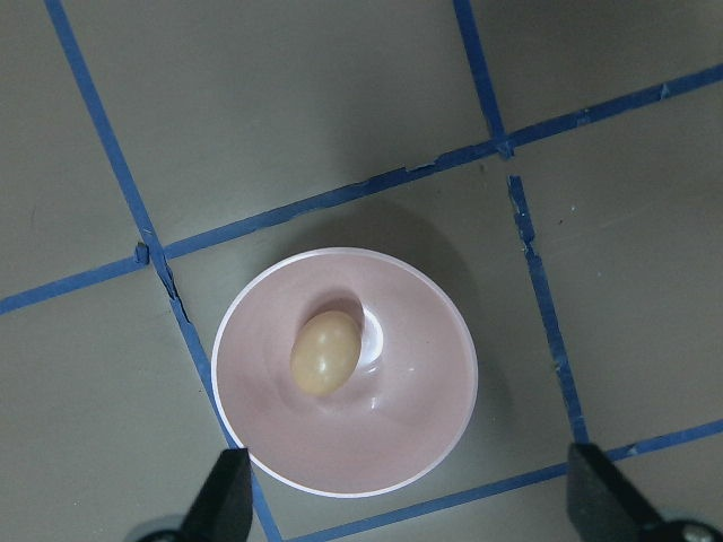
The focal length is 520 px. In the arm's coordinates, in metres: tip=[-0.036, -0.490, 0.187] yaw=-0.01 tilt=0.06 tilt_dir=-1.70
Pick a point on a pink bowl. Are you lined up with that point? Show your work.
Pink bowl: pixel (363, 440)
Where the gripper would land: (387, 311)
Error right in the picture: about -0.018 m
Error up in the picture: about -0.081 m
Picture right, in the arm's axes = (cos(yaw), sin(yaw)) = (cos(-0.01), sin(-0.01)) = (1.000, -0.010)
Picture up, in the arm's axes = (-sin(yaw), cos(yaw)) = (0.010, 1.000)
Move = error right * picture right + error up * picture up = -0.018 * (1.000, -0.010) + (-0.081) * (0.010, 1.000) = (-0.019, -0.081) m
Goal = tip + move = (-0.036, -0.490) + (-0.019, -0.081) = (-0.055, -0.571) m
Distance to move = sqrt((-0.019)^2 + (-0.081)^2) = 0.083 m
Lined up (within 0.02 m)? 0.083 >= 0.02, so no
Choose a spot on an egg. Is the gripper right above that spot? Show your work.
Egg: pixel (328, 347)
Where the gripper would land: (387, 311)
Error right in the picture: about -0.039 m
Error up in the picture: about -0.018 m
Picture right, in the arm's axes = (cos(yaw), sin(yaw)) = (cos(-0.01), sin(-0.01)) = (1.000, -0.010)
Picture up, in the arm's axes = (-sin(yaw), cos(yaw)) = (0.010, 1.000)
Move = error right * picture right + error up * picture up = -0.039 * (1.000, -0.010) + (-0.018) * (0.010, 1.000) = (-0.039, -0.018) m
Goal = tip + move = (-0.036, -0.490) + (-0.039, -0.018) = (-0.075, -0.508) m
Distance to move = sqrt((-0.039)^2 + (-0.018)^2) = 0.043 m
Lined up (within 0.02 m)? 0.043 >= 0.02, so no
